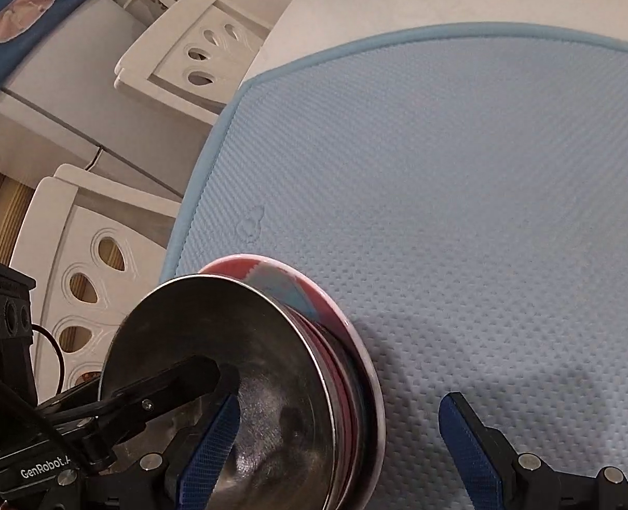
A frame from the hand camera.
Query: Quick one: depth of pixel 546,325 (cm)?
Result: 13.2 centimetres
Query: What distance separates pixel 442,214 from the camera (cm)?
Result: 18.7 centimetres
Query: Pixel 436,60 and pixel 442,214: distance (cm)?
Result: 17.4 centimetres
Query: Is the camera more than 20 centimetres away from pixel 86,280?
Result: yes
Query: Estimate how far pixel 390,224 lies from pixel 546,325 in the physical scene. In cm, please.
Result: 11.3 centimetres
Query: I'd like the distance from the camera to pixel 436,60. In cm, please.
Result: 24.5 centimetres
